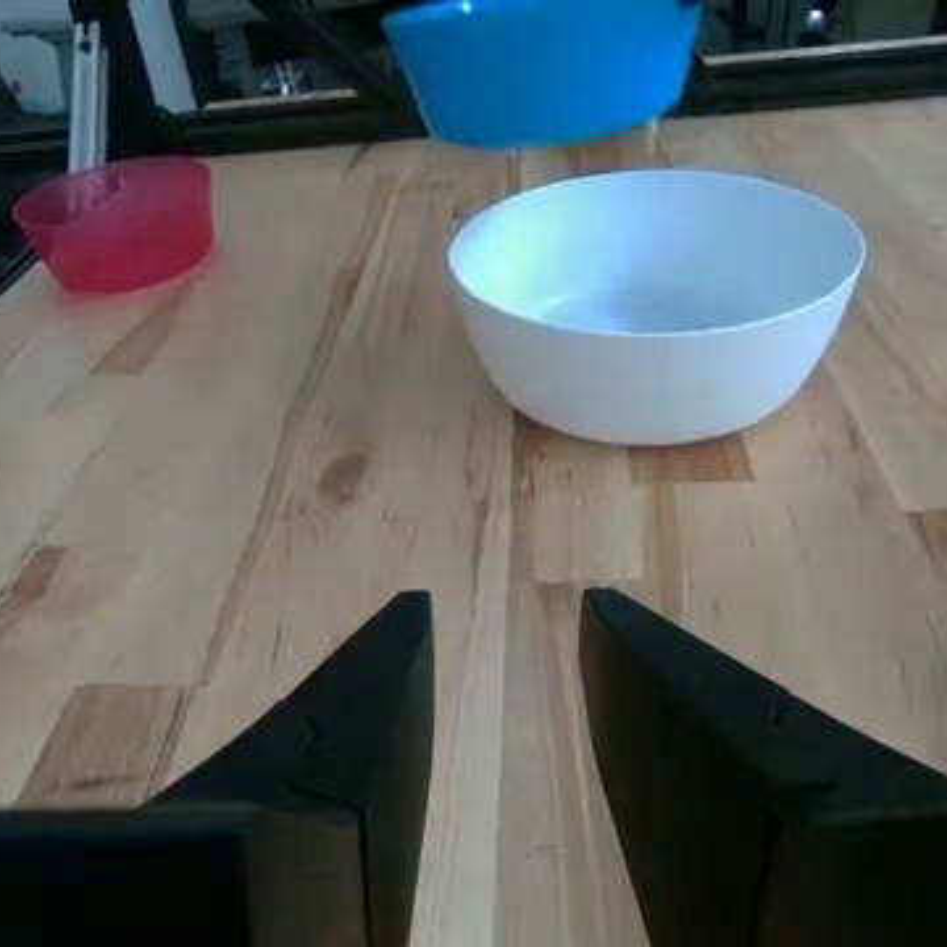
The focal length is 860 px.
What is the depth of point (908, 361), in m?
0.359
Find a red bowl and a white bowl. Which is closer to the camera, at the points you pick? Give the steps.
Red bowl: at (114, 222), depth: about 48.4 cm
White bowl: at (651, 280), depth: about 40.2 cm
Compare the depths: 40.2 < 48.4
Answer: white bowl
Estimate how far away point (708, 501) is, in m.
0.303
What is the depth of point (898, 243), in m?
0.448
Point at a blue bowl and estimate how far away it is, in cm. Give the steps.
Position in the image: (535, 69)
Opposite edges: (409, 73), (685, 73)
Apparent size = 685 - 409 = 276 px
True size: about 9.8 cm
Depth = focal length * true size / apparent size = 860 * 9.8 / 276 = 30.5 cm
